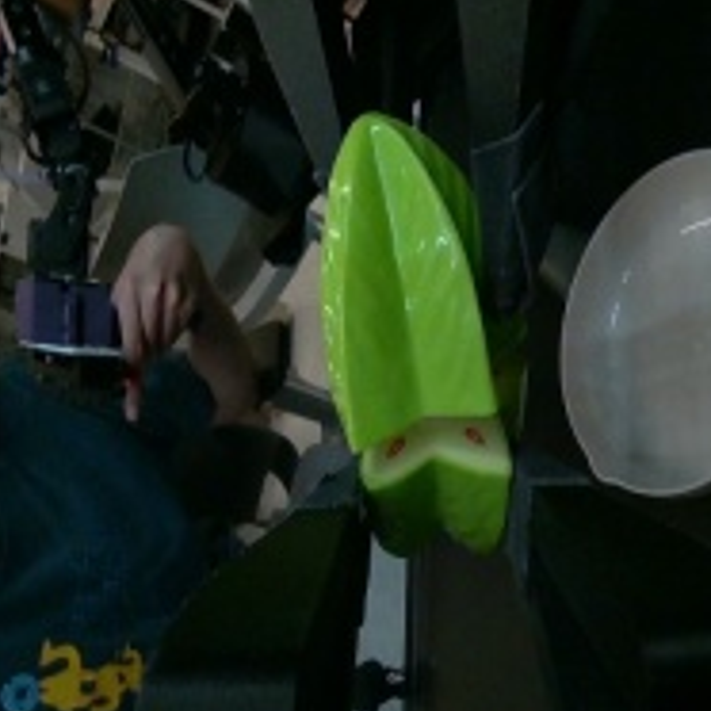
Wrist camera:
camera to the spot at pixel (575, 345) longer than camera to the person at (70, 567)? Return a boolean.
false
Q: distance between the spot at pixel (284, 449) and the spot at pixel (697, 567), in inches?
44.6 in
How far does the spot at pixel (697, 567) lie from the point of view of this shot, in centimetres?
8.0 cm
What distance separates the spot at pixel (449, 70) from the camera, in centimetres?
53.6 cm
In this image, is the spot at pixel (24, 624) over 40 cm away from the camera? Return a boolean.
true
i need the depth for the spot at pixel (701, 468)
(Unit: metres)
0.251 m
